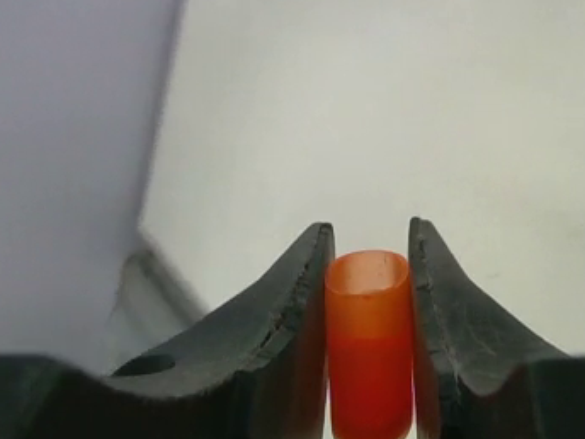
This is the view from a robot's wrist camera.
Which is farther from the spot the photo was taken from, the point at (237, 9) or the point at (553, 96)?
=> the point at (237, 9)
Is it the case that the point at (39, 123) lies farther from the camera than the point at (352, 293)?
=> yes
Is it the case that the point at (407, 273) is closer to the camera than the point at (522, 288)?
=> yes
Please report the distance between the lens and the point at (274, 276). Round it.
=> about 11 cm
